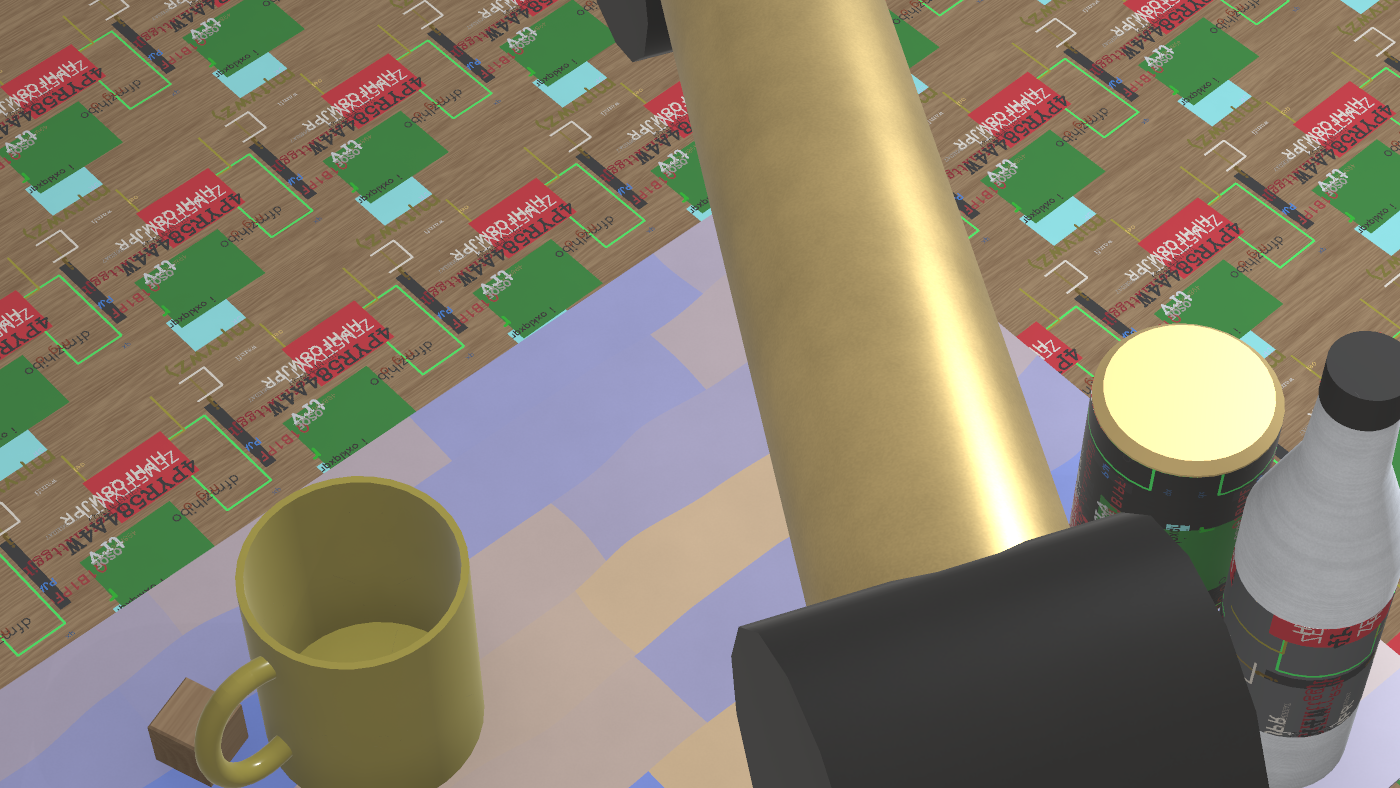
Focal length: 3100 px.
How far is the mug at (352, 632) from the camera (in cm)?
116.8
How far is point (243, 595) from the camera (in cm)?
114.3
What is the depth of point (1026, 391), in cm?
132.8
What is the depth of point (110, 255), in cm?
241.0
